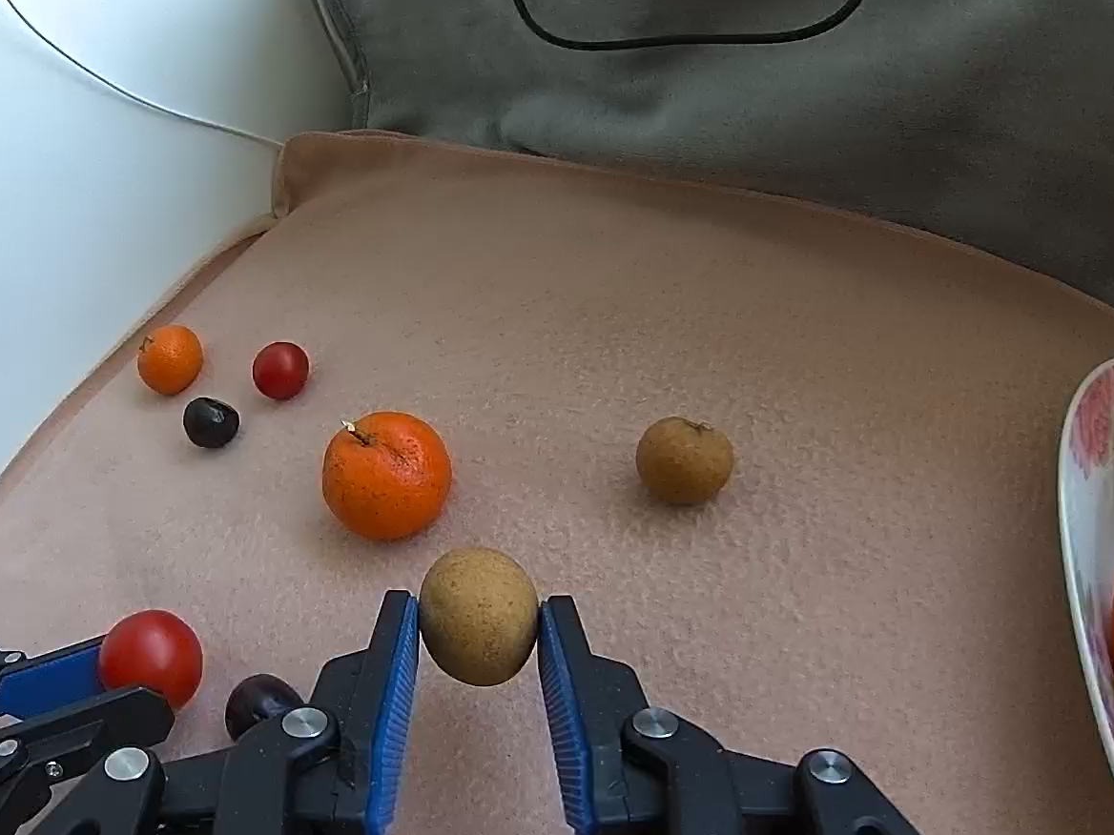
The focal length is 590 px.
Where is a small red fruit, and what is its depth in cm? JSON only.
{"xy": [279, 369], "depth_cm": 23.9}
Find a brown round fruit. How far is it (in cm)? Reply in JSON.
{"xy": [480, 629], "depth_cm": 11.1}
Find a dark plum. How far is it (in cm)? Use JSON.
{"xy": [211, 421], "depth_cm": 23.2}
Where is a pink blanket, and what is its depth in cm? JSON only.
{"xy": [659, 291], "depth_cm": 21.9}
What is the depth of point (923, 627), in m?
0.117
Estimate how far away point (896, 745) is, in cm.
10.2
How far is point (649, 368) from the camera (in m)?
0.198
